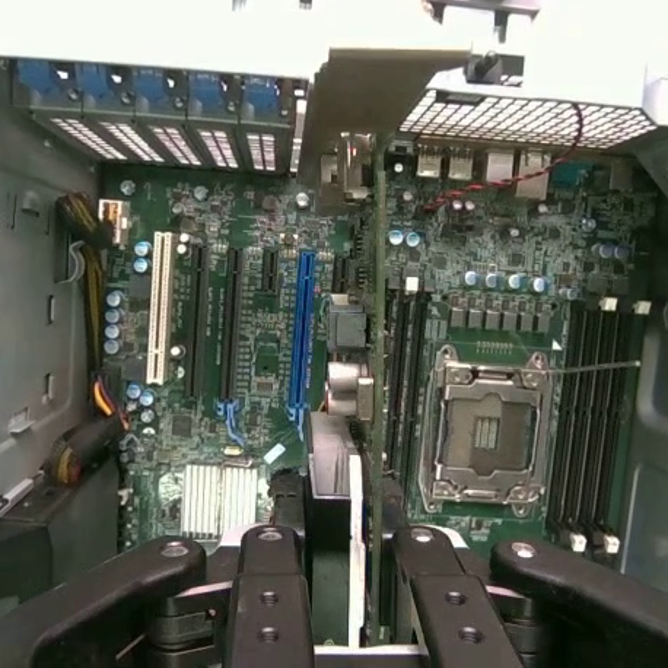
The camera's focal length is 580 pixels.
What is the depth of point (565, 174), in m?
0.326
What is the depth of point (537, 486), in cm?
34.7
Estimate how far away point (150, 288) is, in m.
0.326
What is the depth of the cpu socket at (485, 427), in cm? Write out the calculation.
Actual span ~ 8.2 cm
Edges: (480, 501), (490, 366)
Span in pixels = sqrt((490 - 480)**2 + (501 - 366)**2) = 135 px
Depth = focal length * actual span / span in pixels = 580 * 8.2 / 135 = 35.2 cm
